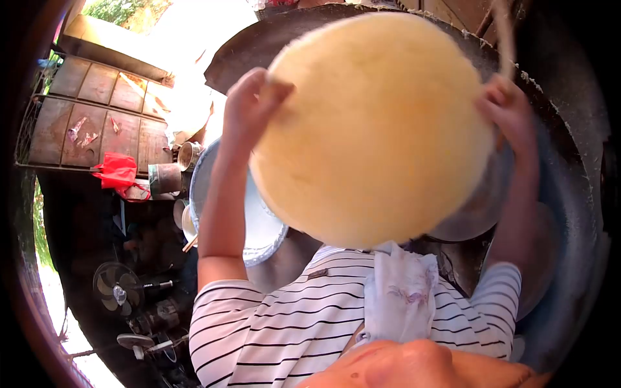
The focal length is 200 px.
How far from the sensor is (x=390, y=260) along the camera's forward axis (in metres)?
0.239

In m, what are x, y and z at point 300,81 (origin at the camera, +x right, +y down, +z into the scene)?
(-0.015, -0.126, 0.213)

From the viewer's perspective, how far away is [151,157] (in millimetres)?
1526

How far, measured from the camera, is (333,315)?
0.193 m

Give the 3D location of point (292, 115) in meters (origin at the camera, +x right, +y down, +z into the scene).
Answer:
(-0.027, -0.093, 0.242)

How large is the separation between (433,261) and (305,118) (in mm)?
278

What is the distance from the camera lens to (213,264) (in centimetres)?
26.9

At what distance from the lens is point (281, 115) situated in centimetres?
24.4

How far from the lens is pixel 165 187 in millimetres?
1439

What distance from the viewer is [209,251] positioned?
0.278 m

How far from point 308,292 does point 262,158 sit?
199 mm

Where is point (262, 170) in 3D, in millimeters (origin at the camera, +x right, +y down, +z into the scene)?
(-78, -26, 295)

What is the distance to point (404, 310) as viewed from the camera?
164mm

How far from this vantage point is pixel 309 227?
337 millimetres
